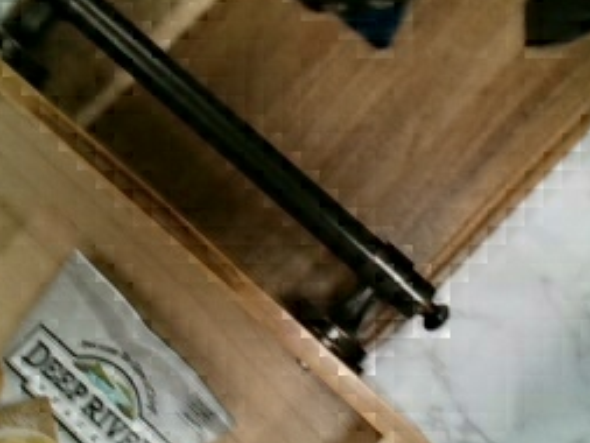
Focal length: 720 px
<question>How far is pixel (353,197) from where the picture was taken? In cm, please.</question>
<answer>43.1 centimeters</answer>
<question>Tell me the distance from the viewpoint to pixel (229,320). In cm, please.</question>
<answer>40.9 centimeters</answer>
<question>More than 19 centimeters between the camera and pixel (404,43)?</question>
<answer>yes</answer>
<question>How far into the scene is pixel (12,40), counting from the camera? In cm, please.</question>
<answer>36.0 centimeters</answer>
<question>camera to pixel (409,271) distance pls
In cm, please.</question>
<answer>35.6 centimeters</answer>
